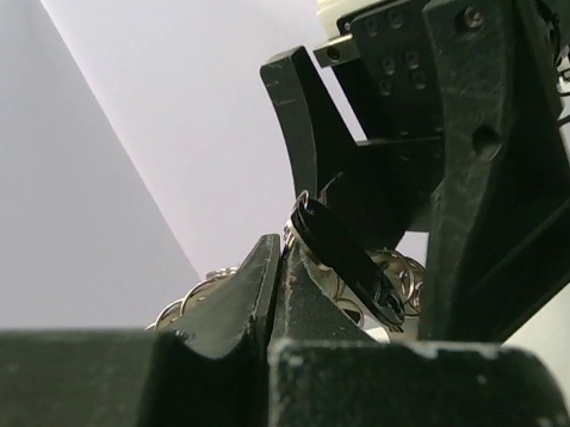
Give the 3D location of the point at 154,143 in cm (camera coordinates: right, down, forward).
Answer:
(-26.6, -14.3, 96.0)

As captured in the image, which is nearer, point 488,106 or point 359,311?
point 488,106

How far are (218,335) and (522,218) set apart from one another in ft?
0.31

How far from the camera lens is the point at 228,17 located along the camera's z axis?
2.583ft

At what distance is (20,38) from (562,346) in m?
1.01

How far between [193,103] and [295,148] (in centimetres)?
74.0

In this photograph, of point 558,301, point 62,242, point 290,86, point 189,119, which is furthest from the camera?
point 189,119

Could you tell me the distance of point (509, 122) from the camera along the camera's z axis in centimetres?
11.4

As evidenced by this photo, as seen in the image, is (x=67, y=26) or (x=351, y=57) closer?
(x=351, y=57)

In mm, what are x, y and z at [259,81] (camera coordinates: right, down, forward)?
(-44, -231, 815)

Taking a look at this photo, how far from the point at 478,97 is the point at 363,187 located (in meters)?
0.08

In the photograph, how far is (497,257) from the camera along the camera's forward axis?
126 mm

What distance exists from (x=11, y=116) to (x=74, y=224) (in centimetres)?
21.4

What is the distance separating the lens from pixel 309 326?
0.08 metres

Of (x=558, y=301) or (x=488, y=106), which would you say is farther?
(x=558, y=301)

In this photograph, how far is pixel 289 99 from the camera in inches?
7.20

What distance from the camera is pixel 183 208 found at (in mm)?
1001

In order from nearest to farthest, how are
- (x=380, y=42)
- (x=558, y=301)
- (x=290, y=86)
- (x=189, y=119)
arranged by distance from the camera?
(x=380, y=42) < (x=290, y=86) < (x=558, y=301) < (x=189, y=119)

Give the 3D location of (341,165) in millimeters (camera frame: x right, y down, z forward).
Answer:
(23, -19, 187)

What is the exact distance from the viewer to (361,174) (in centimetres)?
19.2

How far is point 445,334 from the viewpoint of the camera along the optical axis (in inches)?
4.69

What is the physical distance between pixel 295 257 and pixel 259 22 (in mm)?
727

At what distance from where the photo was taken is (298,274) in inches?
4.31
